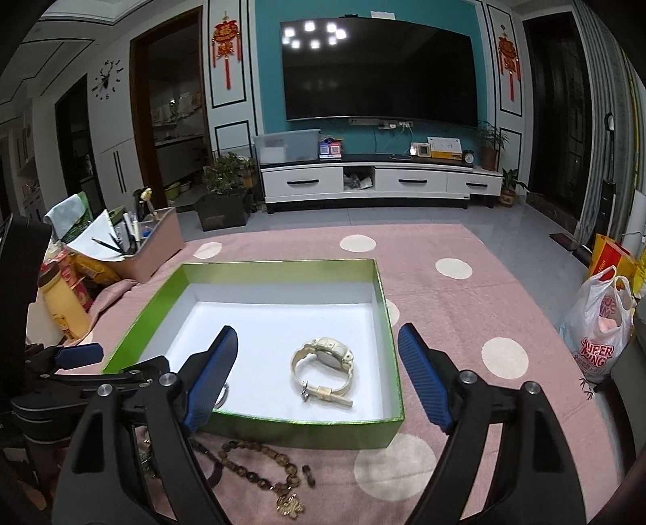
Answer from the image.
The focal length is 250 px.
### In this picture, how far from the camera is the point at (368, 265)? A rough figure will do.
31 centimeters.

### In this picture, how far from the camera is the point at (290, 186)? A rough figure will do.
178 centimeters.

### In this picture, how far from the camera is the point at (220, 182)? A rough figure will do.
182 centimeters.

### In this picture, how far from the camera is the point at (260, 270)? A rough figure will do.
32 centimeters.

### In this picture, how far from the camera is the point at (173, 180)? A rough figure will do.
278 centimeters.

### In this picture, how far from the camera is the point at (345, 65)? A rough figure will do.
150 centimeters.

